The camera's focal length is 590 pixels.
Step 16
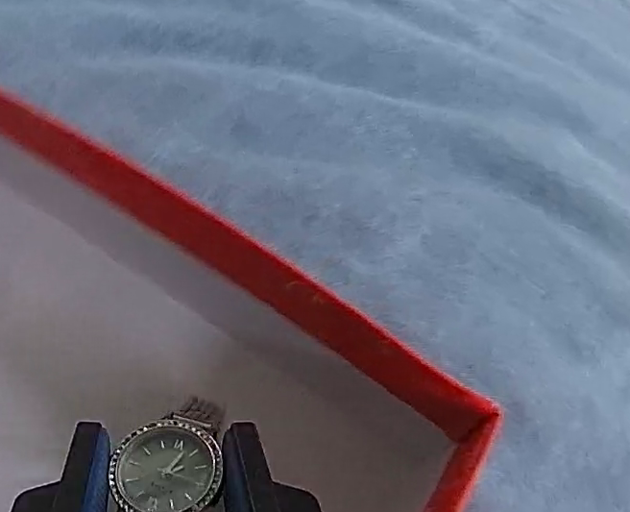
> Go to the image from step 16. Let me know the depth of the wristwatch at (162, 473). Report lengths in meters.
0.107 m.
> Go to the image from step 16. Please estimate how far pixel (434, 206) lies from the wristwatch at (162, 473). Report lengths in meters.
0.114 m.
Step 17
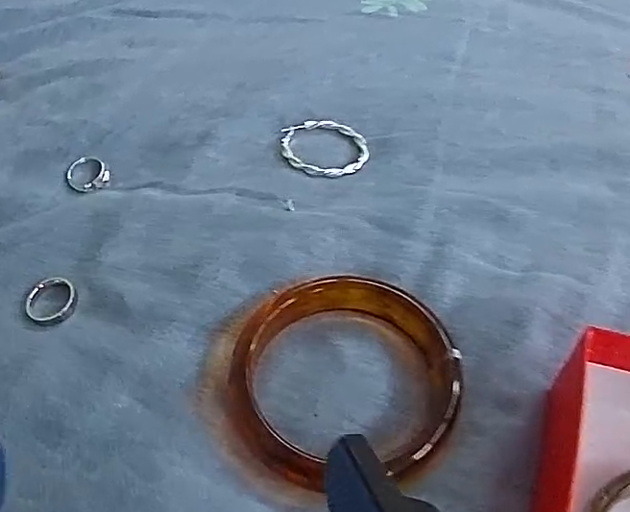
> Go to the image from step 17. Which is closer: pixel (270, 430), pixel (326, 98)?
Pixel (270, 430).
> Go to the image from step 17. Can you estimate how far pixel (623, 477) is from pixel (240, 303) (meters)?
0.148 m.
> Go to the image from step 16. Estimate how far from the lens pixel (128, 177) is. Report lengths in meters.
0.123 m.
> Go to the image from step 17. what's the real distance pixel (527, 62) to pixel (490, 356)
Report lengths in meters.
0.226 m.
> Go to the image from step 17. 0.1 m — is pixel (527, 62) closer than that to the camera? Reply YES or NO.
NO.
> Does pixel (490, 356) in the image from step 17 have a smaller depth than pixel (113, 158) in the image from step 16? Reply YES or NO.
NO.
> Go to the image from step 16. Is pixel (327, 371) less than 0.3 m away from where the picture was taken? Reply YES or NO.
YES.
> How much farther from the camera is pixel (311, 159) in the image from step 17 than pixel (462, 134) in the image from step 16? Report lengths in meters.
0.064 m.
